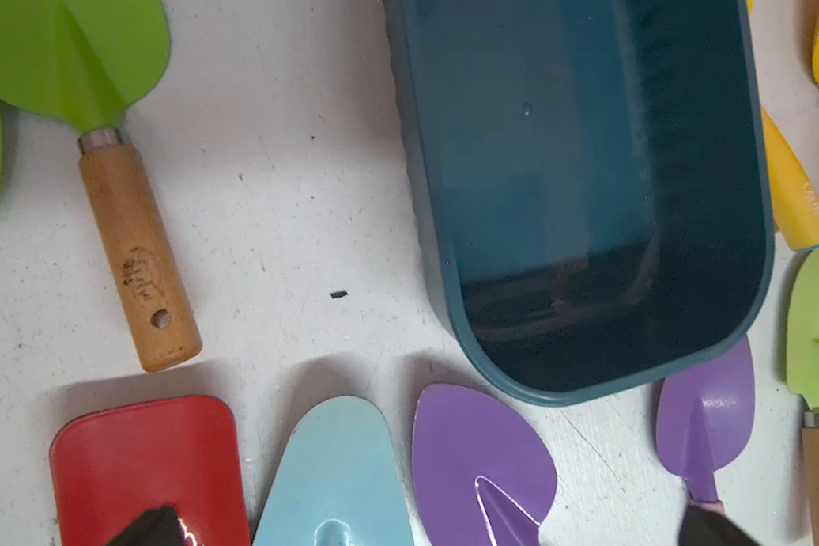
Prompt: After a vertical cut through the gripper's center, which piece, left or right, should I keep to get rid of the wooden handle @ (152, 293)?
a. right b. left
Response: a

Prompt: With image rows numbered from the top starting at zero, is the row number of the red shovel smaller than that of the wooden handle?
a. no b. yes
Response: a

